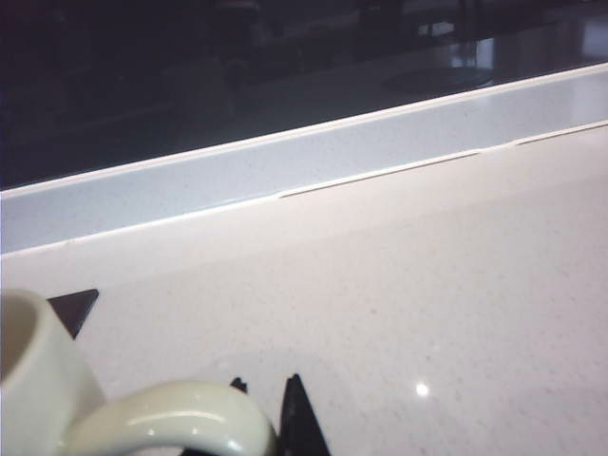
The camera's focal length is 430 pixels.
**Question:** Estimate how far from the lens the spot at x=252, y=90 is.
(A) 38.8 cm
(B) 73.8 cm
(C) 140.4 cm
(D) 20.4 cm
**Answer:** A

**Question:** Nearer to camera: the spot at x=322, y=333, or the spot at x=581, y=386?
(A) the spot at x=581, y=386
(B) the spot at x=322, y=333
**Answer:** A

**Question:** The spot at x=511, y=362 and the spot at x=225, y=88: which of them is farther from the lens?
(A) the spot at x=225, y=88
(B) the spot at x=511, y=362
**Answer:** A

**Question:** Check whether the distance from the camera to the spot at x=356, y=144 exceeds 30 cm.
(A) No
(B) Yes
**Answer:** B

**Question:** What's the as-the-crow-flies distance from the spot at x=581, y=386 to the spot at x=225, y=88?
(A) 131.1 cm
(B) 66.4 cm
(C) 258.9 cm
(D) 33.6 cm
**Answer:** D

